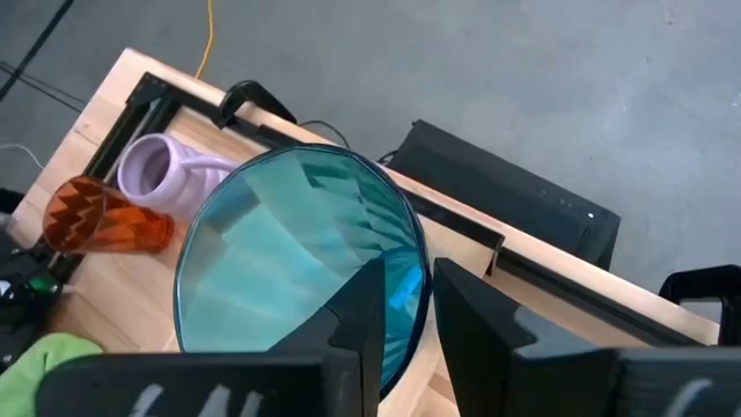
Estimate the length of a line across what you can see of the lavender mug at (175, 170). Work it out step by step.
True size ≈ 7.9 cm
Endpoints: (159, 211), (186, 146)
Size in the image = sqrt((186 - 159)^2 + (211 - 146)^2) = 70 px
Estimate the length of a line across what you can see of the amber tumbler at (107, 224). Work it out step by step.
True size ≈ 7.5 cm
Endpoints: (107, 251), (108, 186)
Size in the image = sqrt((108 - 107)^2 + (251 - 186)^2) = 65 px
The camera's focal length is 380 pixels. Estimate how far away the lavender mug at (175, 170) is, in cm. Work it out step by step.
Distance = focal length * true size / size in the image = 380 * 7.9 / 70 = 42.9 cm
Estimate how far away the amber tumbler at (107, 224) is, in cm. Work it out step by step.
Distance = focal length * true size / size in the image = 380 * 7.5 / 65 = 43.8 cm
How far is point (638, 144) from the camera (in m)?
1.14
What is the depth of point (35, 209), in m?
0.58
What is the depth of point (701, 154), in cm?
108.8
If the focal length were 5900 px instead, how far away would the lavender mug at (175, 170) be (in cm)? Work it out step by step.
Distance = focal length * true size / size in the image = 5900 * 7.9 / 70 = 665.9 cm
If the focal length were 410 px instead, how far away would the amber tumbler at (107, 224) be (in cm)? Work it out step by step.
Distance = focal length * true size / size in the image = 410 * 7.5 / 65 = 47.3 cm
